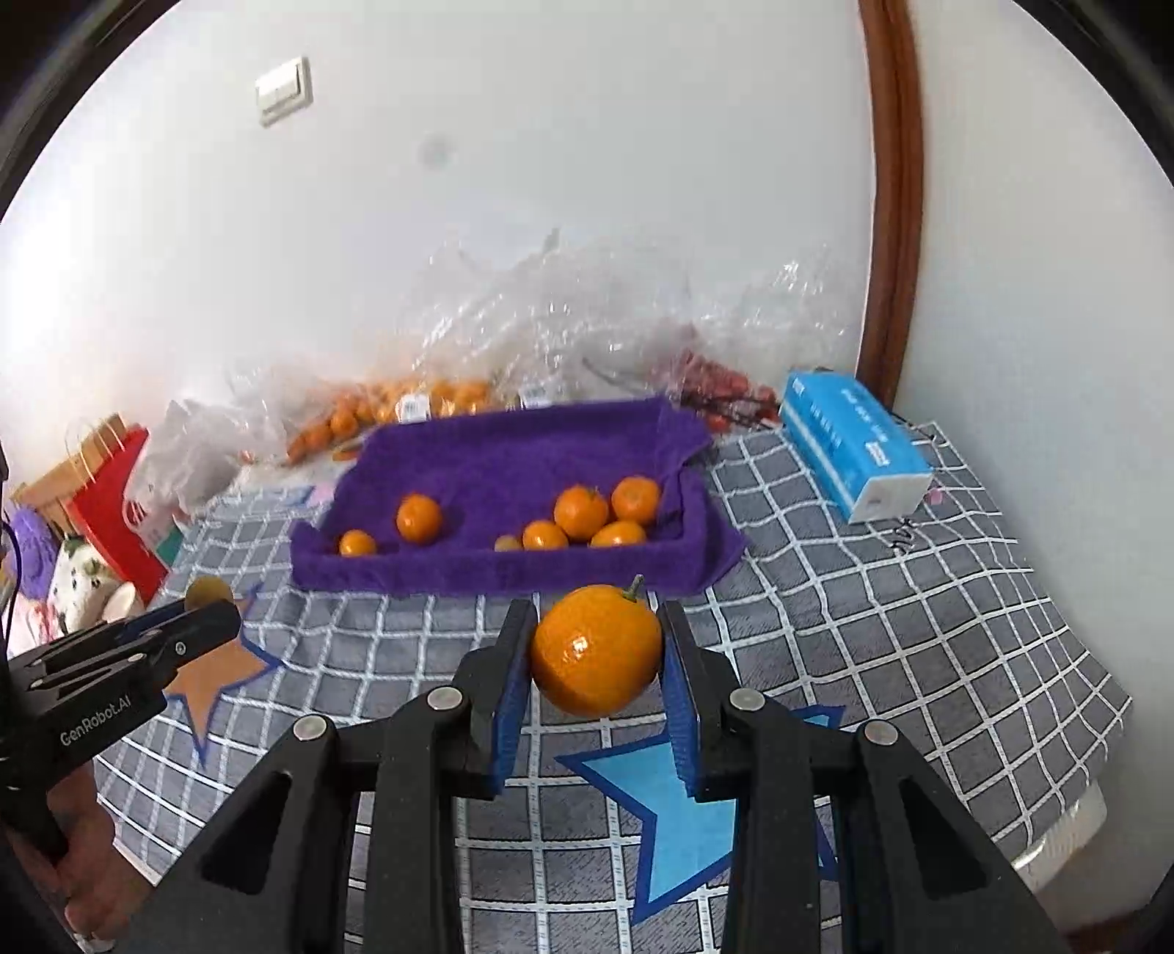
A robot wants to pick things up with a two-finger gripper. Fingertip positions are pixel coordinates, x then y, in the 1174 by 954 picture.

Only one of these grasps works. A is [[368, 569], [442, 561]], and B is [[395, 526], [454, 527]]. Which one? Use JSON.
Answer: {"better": "B", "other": "misses"}

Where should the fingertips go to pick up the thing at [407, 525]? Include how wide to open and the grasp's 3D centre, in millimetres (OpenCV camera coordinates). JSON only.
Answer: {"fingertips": [[392, 543], [454, 513]], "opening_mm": 63, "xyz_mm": [-153, 25, 380]}

